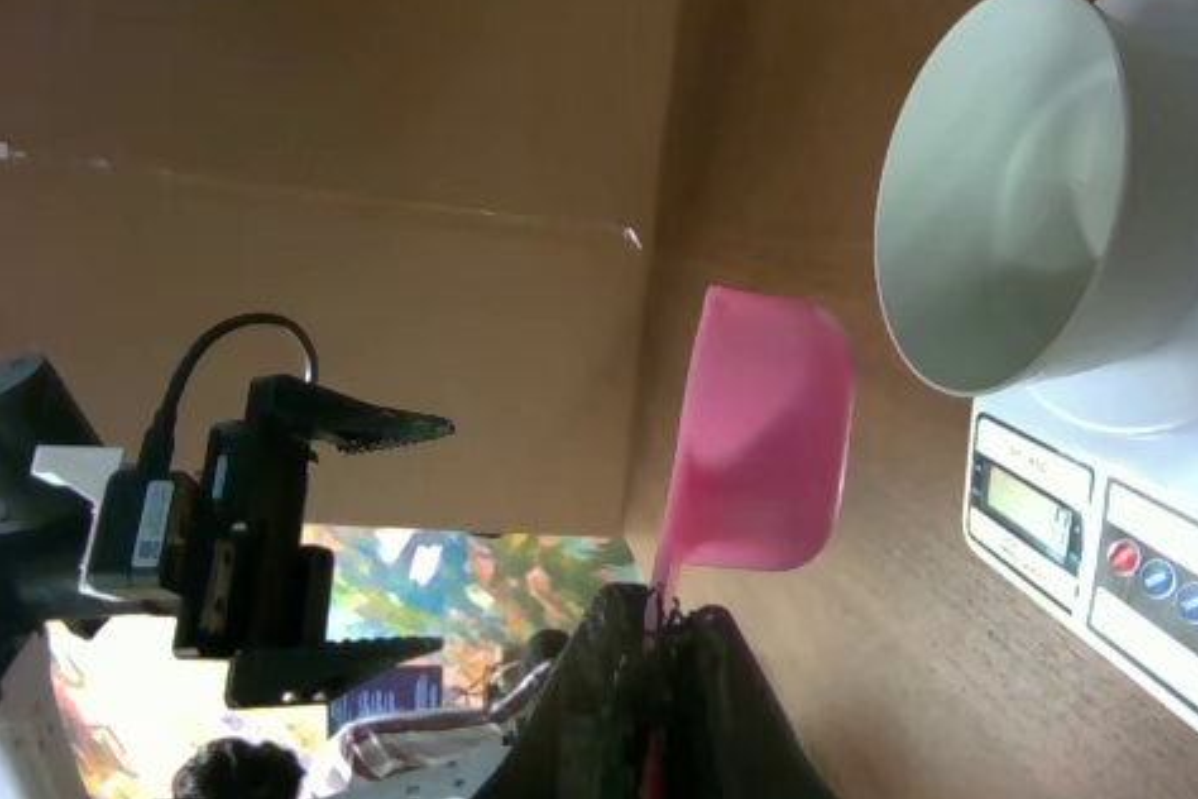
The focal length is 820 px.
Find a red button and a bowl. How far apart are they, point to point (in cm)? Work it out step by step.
Red button: at (1123, 549), depth ≈ 26.4 cm
Bowl: at (1050, 218), depth ≈ 27.5 cm
Gap in the image plane ≈ 11.0 cm
Depth gap = 27.5 - 26.4 = 1.1 cm
Total distance = √(gap in the image plane² + depth gap²) = √(11.0² + 1.1²) = 11.1 cm
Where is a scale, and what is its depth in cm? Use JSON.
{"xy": [1184, 474], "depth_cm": 23.9}
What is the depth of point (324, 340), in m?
0.97
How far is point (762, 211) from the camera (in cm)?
66.7
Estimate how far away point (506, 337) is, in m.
1.02
